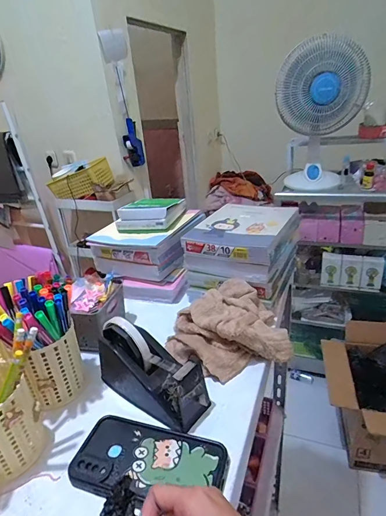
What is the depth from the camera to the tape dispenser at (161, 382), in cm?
43.4
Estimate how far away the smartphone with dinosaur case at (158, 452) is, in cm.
36.4
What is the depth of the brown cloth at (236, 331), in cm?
52.3
